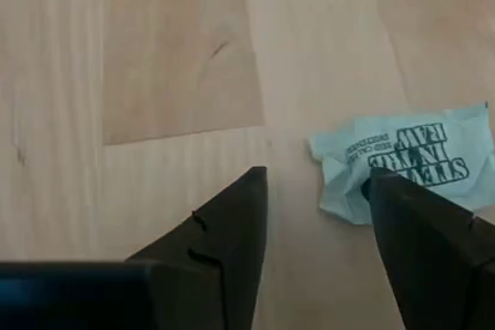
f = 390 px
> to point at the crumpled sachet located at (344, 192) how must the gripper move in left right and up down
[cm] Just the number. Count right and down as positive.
(+0.8, +0.3)
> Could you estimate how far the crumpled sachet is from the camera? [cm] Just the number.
11.0
